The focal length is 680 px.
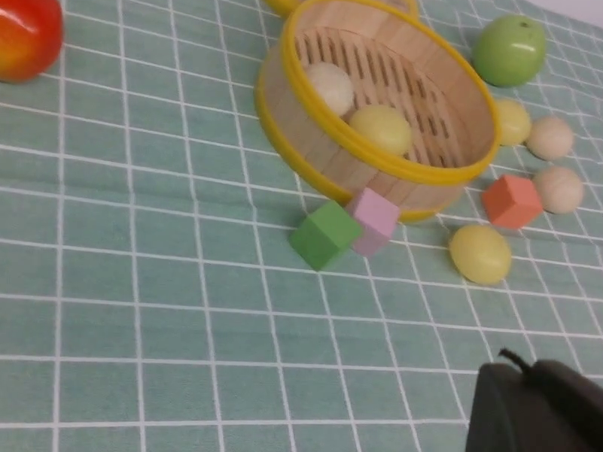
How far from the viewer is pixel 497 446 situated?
0.100m

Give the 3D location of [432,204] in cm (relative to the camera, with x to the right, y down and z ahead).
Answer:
(11.1, -1.8, 58.8)

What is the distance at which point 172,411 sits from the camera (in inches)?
15.87

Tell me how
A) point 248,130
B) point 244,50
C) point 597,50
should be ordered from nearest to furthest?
1. point 248,130
2. point 244,50
3. point 597,50

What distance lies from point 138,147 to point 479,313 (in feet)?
1.062

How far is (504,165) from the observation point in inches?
29.22

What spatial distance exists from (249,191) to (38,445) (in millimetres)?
266

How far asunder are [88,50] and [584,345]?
51.6cm

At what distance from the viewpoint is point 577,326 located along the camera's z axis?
66.1 cm

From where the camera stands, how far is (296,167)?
0.582 meters

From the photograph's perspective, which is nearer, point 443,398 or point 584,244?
point 443,398

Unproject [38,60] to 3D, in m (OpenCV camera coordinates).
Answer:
(-0.184, -0.116, 0.469)

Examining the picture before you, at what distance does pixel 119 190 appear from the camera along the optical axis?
48.6cm

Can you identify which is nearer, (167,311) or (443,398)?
(167,311)

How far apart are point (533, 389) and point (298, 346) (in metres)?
0.382

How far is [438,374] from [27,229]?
0.322m

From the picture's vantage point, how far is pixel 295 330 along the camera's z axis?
488 millimetres

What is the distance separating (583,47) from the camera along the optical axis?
3.616ft

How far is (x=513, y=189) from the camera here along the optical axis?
2.104 ft

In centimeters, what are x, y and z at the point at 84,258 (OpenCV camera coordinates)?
(-14.2, 2.1, 43.8)

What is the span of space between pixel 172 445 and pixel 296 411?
93 millimetres

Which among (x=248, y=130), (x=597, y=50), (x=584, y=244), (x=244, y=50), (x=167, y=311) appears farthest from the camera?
(x=597, y=50)

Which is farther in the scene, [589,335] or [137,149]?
[589,335]
